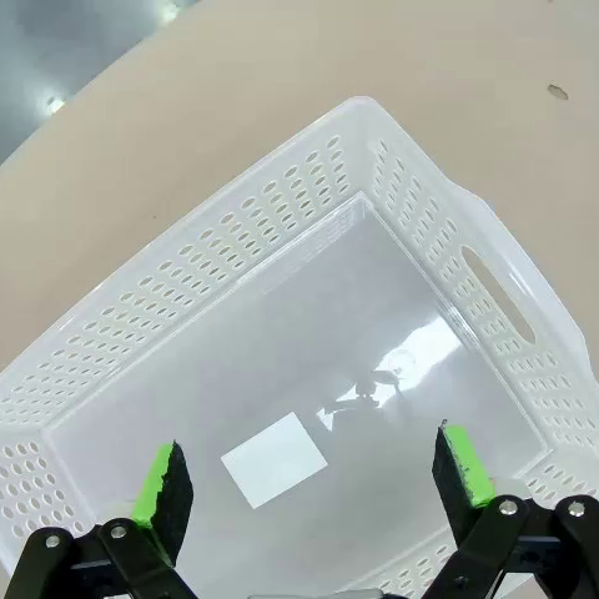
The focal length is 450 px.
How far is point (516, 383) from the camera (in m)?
0.22
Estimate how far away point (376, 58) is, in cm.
26.2
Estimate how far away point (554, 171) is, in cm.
23.5
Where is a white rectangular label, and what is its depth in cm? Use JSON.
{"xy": [275, 461], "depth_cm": 23.8}
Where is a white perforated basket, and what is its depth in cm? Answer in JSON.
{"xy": [270, 211], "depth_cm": 21.0}
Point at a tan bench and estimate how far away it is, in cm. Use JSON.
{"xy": [496, 75], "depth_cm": 24.9}
